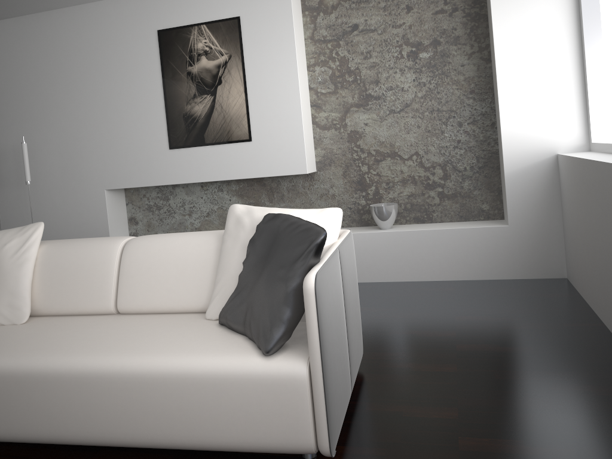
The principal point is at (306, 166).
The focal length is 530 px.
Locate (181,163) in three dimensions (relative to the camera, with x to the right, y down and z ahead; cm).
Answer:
(-105, -2, 442)

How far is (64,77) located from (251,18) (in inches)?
72.0

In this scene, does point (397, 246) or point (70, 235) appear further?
point (70, 235)

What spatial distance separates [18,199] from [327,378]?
4.21 meters

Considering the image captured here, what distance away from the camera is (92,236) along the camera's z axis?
469cm

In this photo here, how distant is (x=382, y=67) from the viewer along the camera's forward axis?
421cm

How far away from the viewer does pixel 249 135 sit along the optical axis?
4.24 meters

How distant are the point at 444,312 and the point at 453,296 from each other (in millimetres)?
336

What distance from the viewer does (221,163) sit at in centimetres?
432

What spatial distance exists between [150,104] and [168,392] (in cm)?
308

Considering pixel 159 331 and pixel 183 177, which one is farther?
pixel 183 177

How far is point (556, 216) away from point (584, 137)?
1.89 feet

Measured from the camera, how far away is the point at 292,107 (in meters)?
4.13

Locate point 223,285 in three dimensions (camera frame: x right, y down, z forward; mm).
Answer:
(-359, 517, 2284)

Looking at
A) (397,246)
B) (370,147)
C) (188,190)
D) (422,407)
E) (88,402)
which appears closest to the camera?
(88,402)

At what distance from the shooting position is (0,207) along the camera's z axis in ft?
16.2

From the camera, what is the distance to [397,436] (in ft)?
6.24

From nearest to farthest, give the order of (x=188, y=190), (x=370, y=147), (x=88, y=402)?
(x=88, y=402) → (x=370, y=147) → (x=188, y=190)

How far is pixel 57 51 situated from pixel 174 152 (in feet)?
4.76

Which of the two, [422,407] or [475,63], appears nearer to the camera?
[422,407]

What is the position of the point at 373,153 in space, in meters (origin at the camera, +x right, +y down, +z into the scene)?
(0.55, -0.11, 4.26)

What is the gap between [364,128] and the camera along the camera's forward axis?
168 inches

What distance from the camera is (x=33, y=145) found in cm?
480
